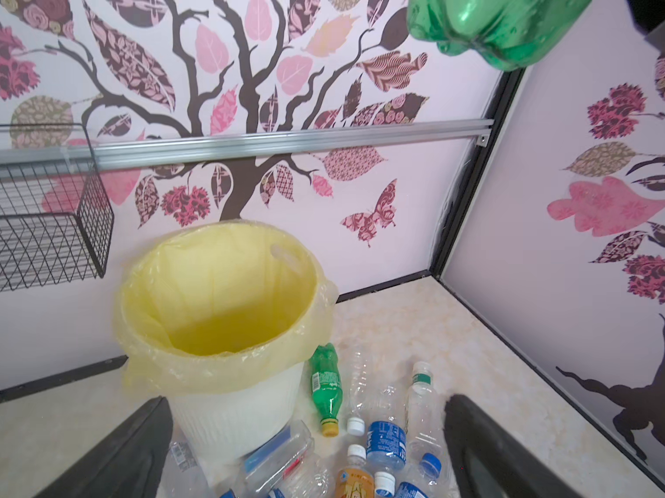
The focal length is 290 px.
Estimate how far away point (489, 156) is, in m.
0.744
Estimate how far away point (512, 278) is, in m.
0.748
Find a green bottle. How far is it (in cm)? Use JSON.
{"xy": [327, 395], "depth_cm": 53.9}
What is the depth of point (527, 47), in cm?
11.2
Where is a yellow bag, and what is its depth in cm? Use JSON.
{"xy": [226, 299], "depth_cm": 58.1}
